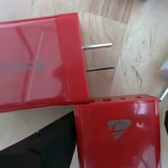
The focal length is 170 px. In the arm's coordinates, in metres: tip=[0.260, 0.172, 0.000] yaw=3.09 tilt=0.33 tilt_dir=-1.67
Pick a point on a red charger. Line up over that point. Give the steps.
Red charger: pixel (117, 137)
Where the gripper would land: (121, 117)
Offset right in the image ≈ -0.005 m
Offset up in the image ≈ -0.005 m
Image right, in the arm's axes = (cos(yaw), sin(yaw)) = (cos(3.09), sin(3.09)) = (-0.999, 0.052)
Image up, in the arm's axes = (-sin(yaw), cos(yaw)) = (-0.052, -0.999)
Move = offset right * image right + offset up * image up = -0.005 * (-0.999, 0.052) + (-0.005) * (-0.052, -0.999) = (0.005, 0.005) m
Target = tip + move = (0.260, 0.172) + (0.005, 0.005) = (0.265, 0.177) m
Length of the move = sqrt(0.005^2 + 0.005^2) = 0.007 m
Lined up to begin with (within 0.02 m)? 0.007 < 0.02, so yes
